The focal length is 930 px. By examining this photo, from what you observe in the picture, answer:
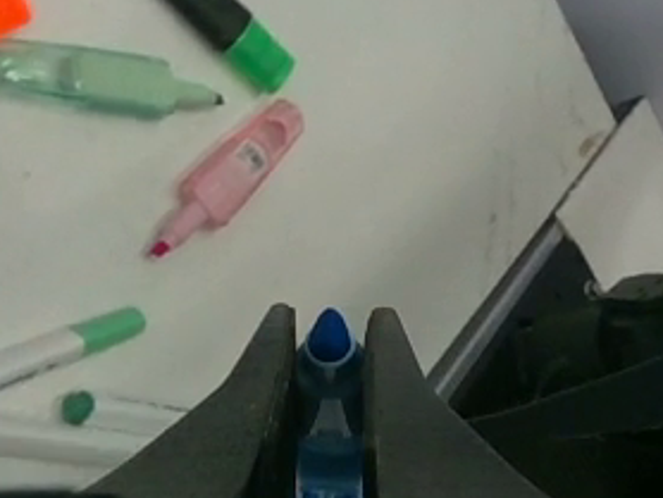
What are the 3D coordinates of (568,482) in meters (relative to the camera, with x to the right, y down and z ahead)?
(0.048, 0.048, 0.188)

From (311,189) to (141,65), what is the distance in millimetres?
112

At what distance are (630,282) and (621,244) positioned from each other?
0.177 metres

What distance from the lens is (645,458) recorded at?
17.9 centimetres

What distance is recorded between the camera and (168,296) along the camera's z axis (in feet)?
1.315

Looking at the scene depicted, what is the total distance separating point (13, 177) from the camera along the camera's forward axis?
14.32 inches

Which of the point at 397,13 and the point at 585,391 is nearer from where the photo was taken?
the point at 585,391

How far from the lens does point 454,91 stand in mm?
578

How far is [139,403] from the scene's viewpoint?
1.234ft

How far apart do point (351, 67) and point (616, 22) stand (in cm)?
31.0

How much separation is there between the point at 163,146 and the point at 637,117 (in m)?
0.453

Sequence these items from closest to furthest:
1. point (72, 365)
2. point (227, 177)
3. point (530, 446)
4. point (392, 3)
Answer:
point (530, 446) → point (72, 365) → point (227, 177) → point (392, 3)

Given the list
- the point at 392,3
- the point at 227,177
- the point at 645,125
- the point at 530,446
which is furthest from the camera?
the point at 645,125

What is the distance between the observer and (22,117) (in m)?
0.371

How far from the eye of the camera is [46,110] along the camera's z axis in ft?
1.245

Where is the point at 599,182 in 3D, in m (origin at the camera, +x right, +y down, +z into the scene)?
(0.196, -0.049, 0.671)

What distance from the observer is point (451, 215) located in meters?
0.549

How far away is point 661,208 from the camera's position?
2.380 ft

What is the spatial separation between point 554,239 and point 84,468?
1.195 feet

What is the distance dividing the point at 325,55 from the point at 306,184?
0.078 meters

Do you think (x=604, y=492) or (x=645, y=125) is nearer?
(x=604, y=492)

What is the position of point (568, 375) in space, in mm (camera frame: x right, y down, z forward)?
(129, 68, 502)
